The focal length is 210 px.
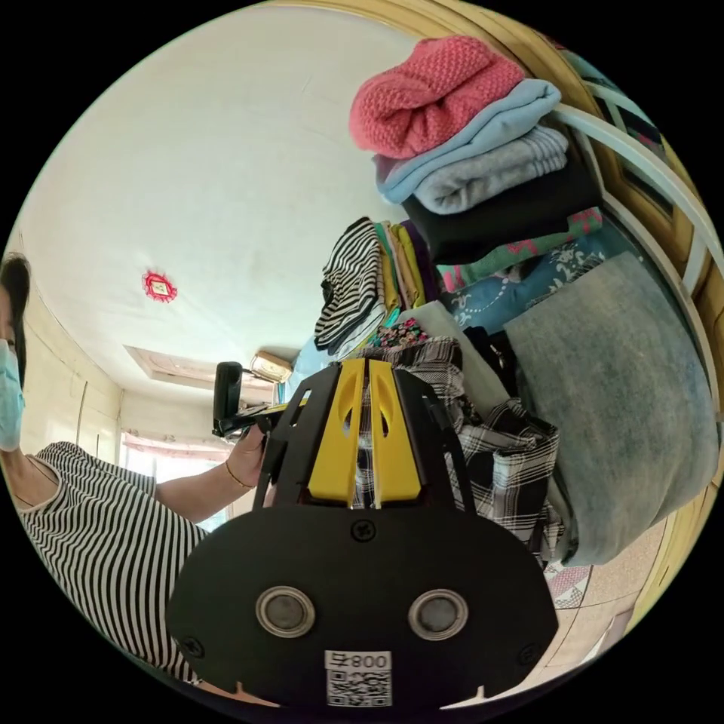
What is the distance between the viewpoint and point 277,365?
1692mm

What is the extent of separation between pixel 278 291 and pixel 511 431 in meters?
1.140

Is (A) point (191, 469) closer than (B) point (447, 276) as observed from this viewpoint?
No

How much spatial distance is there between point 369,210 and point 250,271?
0.619 meters

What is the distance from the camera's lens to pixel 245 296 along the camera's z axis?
1024mm

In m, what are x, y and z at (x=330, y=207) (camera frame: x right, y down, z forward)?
(-0.119, -0.586, 0.637)

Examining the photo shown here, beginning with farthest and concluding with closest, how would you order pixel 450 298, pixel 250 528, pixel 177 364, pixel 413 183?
1. pixel 177 364
2. pixel 450 298
3. pixel 413 183
4. pixel 250 528

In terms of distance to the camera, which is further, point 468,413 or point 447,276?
point 447,276

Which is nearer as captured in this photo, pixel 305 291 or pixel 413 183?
pixel 413 183

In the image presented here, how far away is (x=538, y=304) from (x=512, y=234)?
106 millimetres

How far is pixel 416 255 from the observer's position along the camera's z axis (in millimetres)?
491

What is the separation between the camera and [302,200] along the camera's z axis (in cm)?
60.1

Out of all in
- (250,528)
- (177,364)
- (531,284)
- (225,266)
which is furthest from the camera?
(177,364)

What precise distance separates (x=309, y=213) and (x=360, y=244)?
35.0 cm

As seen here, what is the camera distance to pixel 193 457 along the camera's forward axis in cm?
287.5

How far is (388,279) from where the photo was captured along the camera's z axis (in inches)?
17.17

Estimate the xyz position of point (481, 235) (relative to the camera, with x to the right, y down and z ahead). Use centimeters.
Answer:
(16.3, -18.1, 23.1)

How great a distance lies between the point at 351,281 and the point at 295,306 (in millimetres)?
702

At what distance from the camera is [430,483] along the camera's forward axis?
60mm

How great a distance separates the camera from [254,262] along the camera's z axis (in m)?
0.826

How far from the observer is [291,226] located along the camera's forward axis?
0.694 metres

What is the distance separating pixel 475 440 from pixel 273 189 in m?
0.880

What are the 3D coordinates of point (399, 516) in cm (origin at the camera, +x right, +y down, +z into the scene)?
(1.0, 3.9, 4.7)
